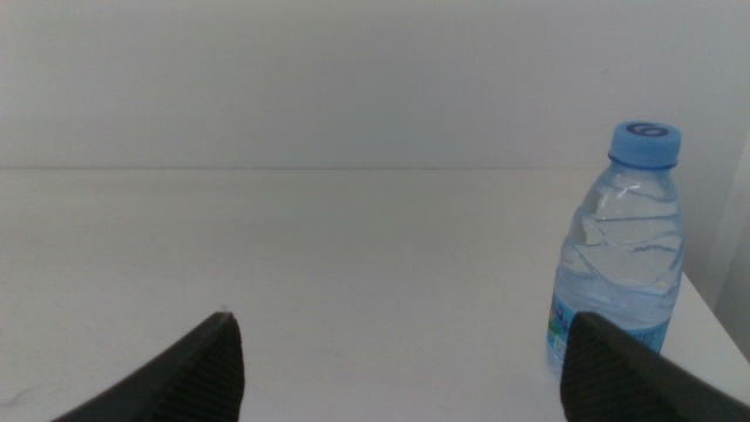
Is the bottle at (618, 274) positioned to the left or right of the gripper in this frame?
Right
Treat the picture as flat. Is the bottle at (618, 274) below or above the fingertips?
Above
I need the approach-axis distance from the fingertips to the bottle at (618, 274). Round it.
About 0.14 m
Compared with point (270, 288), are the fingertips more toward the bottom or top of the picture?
Bottom
